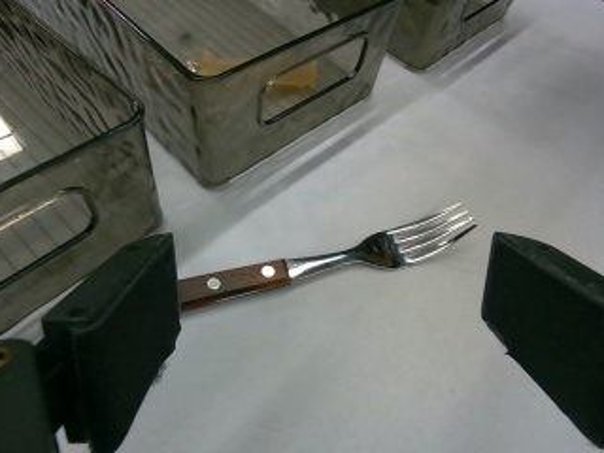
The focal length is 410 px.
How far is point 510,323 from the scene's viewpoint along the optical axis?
3.48 inches

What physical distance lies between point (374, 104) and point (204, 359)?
0.208 metres

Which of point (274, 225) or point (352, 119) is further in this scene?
point (352, 119)

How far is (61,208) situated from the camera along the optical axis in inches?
8.28

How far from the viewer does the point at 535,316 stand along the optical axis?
8.1 centimetres

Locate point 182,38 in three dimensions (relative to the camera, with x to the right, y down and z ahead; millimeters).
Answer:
(-90, -141, 305)

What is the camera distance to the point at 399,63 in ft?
1.069

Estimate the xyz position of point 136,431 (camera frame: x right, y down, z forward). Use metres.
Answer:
(-0.066, 0.083, 0.163)

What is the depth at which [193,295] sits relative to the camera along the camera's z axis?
192mm

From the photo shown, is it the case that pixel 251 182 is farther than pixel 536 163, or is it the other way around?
pixel 536 163

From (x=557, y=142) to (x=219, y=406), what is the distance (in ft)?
0.950

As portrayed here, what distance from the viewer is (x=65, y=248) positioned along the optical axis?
6.61 inches

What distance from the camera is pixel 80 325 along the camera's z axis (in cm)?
6.2

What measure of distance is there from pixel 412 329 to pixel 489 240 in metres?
0.079

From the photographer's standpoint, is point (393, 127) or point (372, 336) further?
point (393, 127)

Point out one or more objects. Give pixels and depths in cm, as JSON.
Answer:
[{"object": "fork", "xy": [323, 261], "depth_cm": 21.5}]

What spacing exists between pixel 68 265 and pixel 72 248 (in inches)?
0.42

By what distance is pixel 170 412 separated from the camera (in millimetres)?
168
